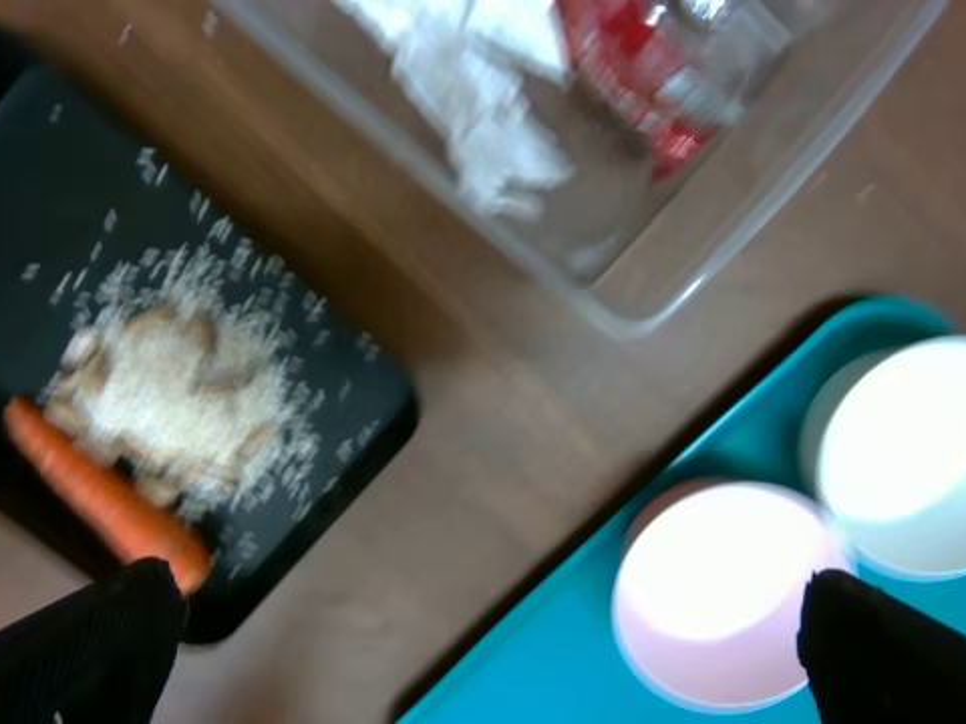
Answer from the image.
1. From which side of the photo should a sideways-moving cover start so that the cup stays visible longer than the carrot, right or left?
Left.
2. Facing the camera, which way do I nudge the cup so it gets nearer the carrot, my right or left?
Right.
